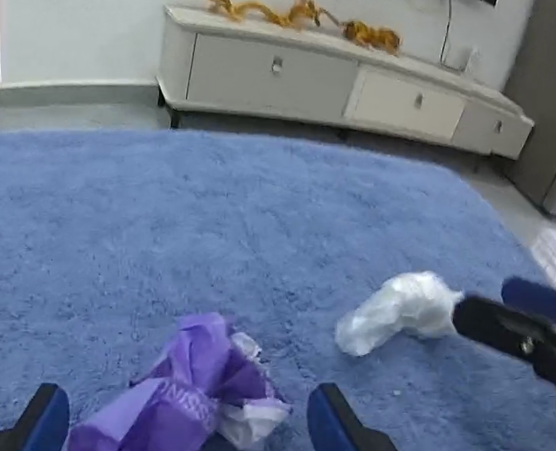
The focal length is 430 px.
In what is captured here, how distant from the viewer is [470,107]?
1.711 meters

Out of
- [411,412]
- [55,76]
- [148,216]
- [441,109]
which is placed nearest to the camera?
[411,412]

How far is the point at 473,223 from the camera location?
1.216 ft

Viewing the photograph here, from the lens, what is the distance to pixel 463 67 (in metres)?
1.911

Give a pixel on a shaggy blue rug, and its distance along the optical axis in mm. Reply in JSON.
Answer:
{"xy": [126, 241], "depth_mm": 227}

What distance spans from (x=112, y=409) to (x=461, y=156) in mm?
2240

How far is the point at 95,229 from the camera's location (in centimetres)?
22.8

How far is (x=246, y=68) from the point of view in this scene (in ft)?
4.209

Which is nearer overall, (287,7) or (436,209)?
(436,209)

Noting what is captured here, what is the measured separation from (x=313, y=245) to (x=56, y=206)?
163mm

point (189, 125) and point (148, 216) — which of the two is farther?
point (189, 125)

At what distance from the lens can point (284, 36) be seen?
1275 mm

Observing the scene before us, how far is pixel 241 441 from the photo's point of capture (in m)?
0.134

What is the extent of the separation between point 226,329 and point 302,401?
0.064 metres

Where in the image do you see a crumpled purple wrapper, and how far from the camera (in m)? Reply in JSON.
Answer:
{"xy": [168, 434], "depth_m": 0.112}

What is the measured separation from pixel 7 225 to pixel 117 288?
0.083 metres

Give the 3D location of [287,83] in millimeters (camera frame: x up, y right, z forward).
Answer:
(473, 46, 1369)

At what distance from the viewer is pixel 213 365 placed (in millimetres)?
130

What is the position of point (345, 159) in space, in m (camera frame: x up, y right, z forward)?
(0.061, 0.064, 0.388)
